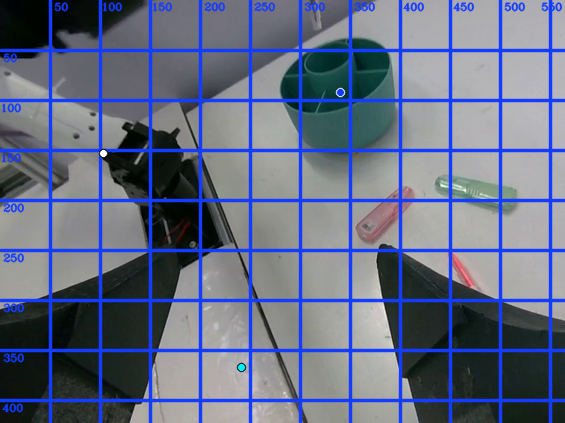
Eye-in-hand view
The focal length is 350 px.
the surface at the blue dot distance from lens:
438 mm
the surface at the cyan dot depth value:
381 mm
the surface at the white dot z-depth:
410 mm
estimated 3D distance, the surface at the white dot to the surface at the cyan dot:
296 mm
